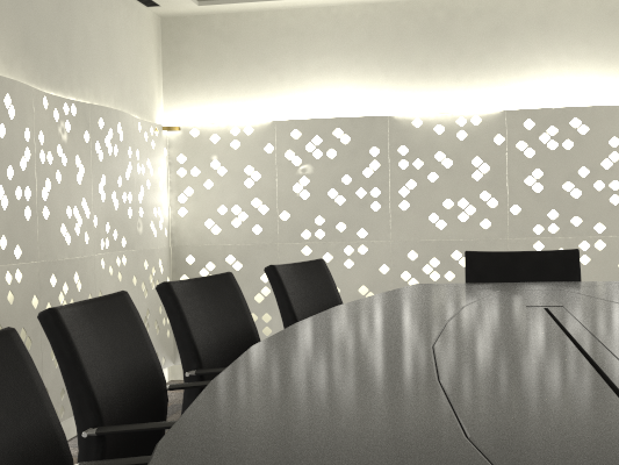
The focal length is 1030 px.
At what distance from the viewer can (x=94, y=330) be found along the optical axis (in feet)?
6.47

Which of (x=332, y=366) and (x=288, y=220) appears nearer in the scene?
(x=332, y=366)

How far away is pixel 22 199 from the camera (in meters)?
3.69

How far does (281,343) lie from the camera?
2.02 m

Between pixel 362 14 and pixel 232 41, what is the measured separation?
0.72 metres

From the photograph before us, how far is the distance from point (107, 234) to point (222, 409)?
3379mm

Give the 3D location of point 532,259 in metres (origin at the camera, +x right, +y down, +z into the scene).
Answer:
(0.82, 0.10, 3.86)

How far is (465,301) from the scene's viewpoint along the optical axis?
287 centimetres

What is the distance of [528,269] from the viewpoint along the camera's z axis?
385 centimetres

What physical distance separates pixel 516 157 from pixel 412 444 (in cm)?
433

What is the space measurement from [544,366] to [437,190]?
3.73 meters

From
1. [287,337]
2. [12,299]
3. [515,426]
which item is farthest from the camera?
[12,299]

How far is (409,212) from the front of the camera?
5376 mm

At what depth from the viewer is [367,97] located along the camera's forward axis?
5.55 m

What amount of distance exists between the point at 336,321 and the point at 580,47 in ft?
11.3

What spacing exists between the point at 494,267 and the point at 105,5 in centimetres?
223

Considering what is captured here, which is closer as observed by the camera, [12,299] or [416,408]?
[416,408]

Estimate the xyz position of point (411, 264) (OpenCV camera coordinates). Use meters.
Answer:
(0.53, 0.17, 5.38)

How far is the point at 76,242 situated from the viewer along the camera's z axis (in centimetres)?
414

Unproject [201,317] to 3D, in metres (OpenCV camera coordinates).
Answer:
(-0.27, 0.21, 2.58)

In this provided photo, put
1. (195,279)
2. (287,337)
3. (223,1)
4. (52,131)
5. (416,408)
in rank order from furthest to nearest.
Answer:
(223,1), (52,131), (195,279), (287,337), (416,408)

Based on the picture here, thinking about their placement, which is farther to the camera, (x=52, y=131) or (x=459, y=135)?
(x=459, y=135)

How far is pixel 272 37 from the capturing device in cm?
561
